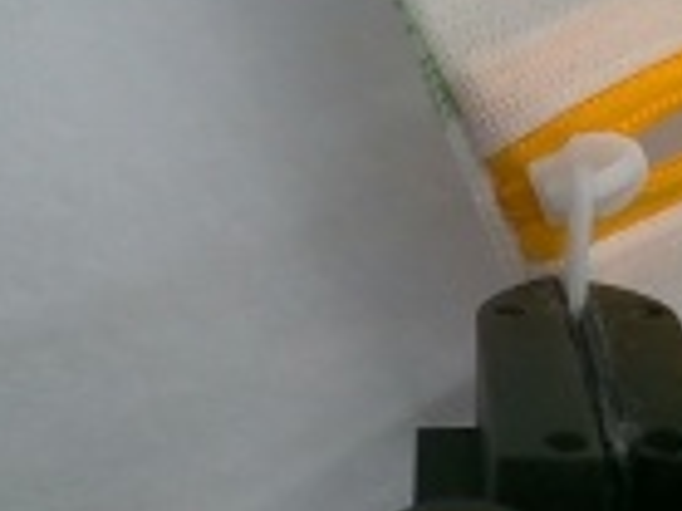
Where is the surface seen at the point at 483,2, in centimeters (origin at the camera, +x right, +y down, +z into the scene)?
(1.7, -3.0, 12.9)

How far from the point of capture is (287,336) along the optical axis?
0.126m

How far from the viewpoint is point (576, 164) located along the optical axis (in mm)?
117

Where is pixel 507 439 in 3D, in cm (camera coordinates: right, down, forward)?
(1.3, 1.4, 8.0)

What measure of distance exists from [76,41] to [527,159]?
0.053m

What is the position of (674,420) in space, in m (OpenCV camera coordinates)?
(0.027, 0.013, 0.082)

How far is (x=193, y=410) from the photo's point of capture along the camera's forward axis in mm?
121

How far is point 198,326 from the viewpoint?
123 mm

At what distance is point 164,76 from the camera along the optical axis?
0.426 ft

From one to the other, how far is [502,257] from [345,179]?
0.072 ft

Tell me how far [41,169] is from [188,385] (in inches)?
1.13

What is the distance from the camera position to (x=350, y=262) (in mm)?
131

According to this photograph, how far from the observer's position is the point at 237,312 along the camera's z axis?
0.125m

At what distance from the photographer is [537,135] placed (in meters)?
0.125

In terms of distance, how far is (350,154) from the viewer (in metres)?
0.134
